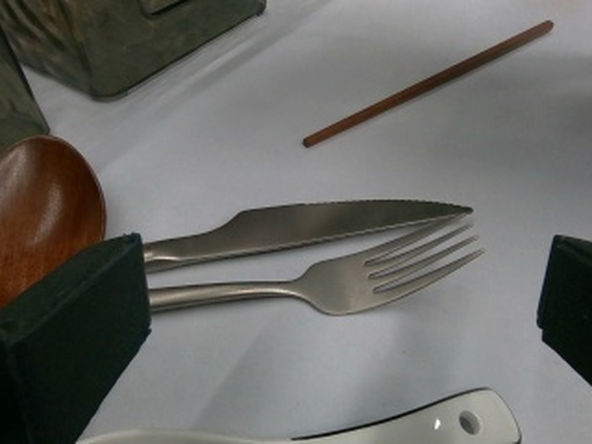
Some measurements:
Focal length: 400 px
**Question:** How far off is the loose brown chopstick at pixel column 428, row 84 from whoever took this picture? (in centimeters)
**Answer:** 24.1 cm

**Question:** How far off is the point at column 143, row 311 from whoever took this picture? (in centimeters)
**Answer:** 8.2 cm

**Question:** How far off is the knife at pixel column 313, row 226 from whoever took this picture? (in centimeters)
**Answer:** 15.9 cm

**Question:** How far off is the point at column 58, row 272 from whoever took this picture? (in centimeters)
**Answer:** 6.9 cm

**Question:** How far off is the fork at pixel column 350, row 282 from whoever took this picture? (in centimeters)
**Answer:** 14.7 cm

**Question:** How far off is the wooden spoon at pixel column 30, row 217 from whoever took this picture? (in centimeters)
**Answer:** 13.8 cm

